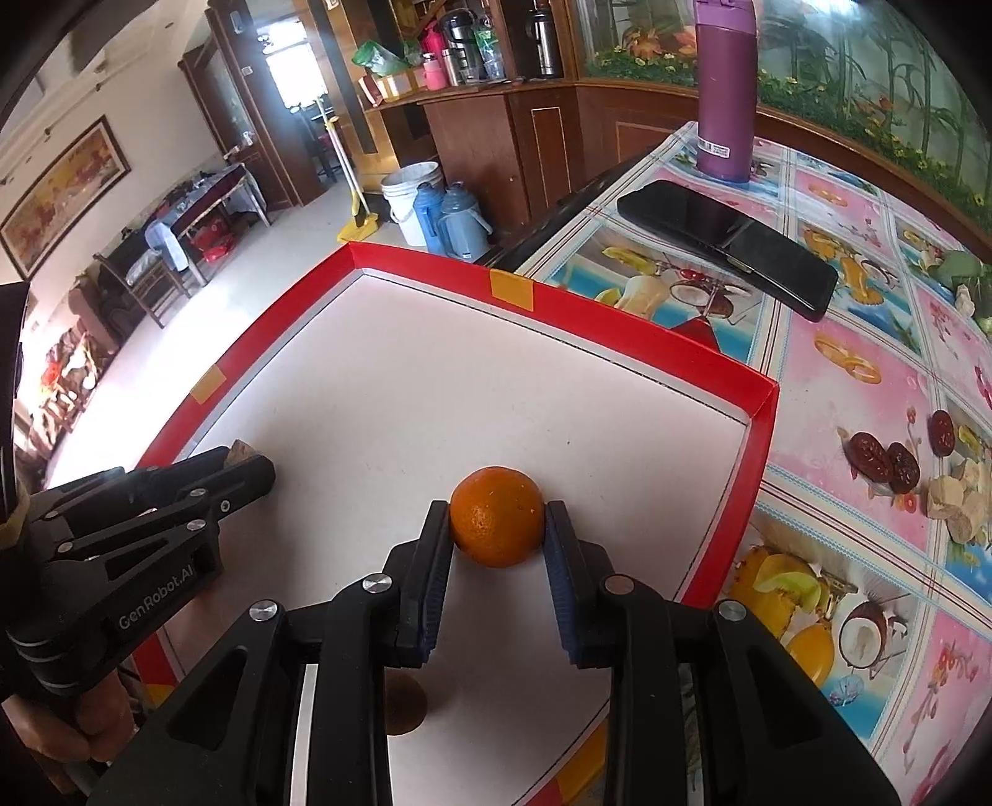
Please work out how wide the orange is. Measure in millimetres. -> About 28 millimetres across.
Please compare the black phone and the orange and say which is nearer to the camera. -> The orange.
How long would a straight line from the orange at (496, 526) to the black phone at (726, 245) be in millimetres? -> roughly 231 millimetres
